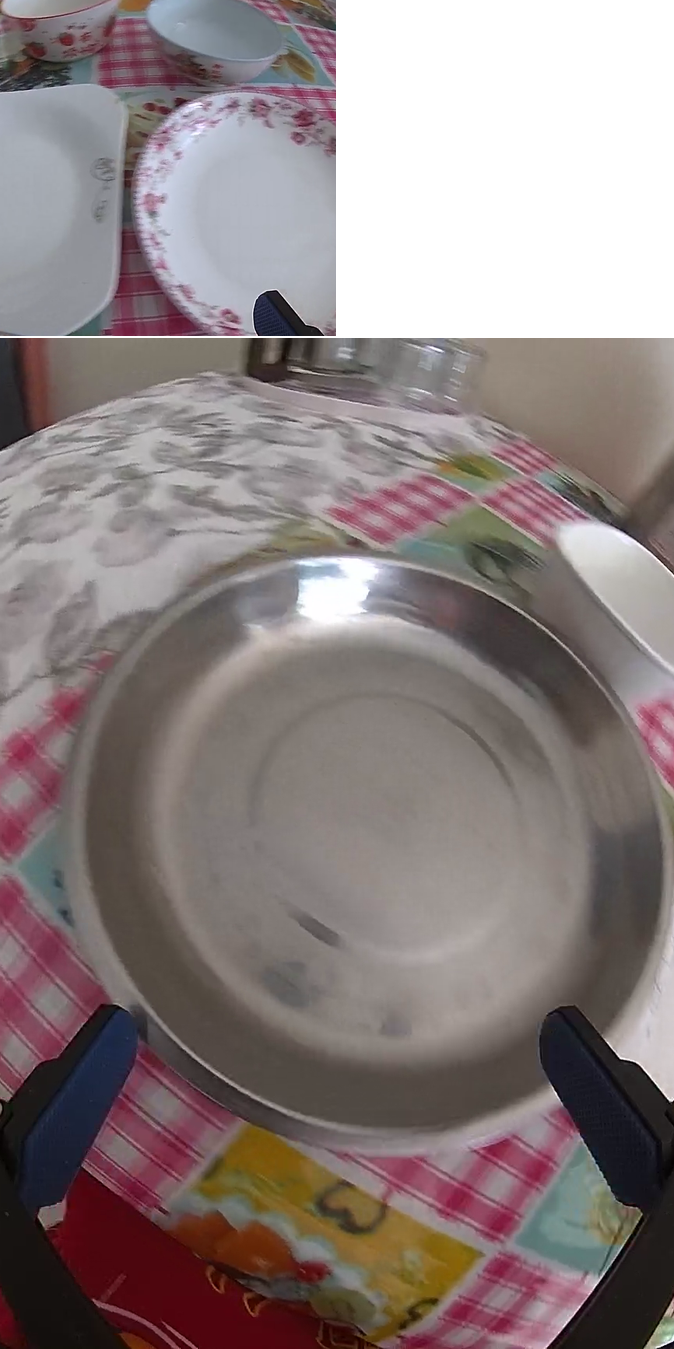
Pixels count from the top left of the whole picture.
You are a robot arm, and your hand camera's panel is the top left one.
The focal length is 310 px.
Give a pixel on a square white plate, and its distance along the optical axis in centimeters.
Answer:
(11, 208), 18.0 centimeters

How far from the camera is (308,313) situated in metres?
0.159

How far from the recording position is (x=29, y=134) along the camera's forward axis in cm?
21.1

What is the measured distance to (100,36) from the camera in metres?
0.260

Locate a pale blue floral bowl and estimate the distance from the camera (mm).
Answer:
(213, 36), 268 mm

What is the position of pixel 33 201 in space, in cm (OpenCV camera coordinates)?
(-8.5, 2.1, 18.4)

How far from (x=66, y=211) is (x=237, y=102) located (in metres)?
0.143

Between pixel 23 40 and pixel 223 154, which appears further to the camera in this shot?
pixel 23 40

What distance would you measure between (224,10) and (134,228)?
22.2cm

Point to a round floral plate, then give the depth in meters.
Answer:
(264, 213), 0.198 meters

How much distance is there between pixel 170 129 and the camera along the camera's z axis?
0.200 metres

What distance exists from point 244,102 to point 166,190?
93 millimetres

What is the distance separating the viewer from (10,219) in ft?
0.575

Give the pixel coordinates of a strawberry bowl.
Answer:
(61, 13)

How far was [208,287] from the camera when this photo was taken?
163 mm

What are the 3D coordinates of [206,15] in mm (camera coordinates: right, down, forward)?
(41, -148, 275)

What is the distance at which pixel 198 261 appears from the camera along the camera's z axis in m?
0.173

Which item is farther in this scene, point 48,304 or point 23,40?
point 23,40

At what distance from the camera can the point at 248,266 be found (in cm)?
17.7

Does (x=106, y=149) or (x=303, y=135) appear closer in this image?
(x=106, y=149)

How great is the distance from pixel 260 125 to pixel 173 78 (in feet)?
0.295
